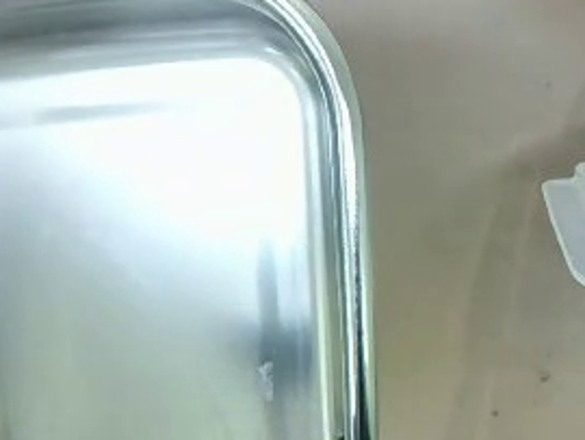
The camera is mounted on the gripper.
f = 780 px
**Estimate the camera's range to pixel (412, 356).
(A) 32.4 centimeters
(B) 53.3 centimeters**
A

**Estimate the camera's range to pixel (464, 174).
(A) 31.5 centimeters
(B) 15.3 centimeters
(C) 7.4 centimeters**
A

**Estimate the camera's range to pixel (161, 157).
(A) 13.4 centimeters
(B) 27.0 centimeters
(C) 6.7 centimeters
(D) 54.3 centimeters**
B

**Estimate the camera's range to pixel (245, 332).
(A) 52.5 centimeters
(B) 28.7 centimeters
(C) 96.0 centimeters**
B

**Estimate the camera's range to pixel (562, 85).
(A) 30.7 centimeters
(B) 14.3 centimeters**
A

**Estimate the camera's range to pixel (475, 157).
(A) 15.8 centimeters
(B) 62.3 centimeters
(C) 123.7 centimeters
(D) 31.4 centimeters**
D

